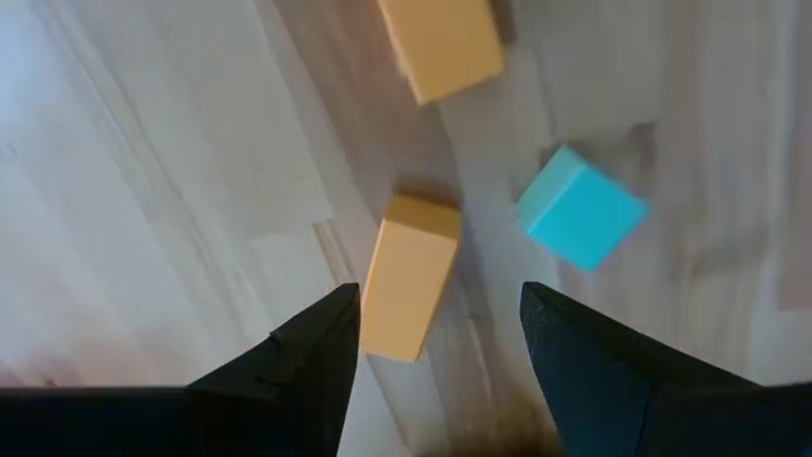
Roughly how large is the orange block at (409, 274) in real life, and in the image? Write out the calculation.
Actual span ~ 6.5 cm
Edge pixels: (388, 356), (428, 202)
Span in the image = sqrt((428 - 388)**2 + (356 - 202)**2) = 159 px
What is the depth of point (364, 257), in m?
0.183
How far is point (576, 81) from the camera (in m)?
0.148
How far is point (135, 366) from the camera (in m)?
0.221
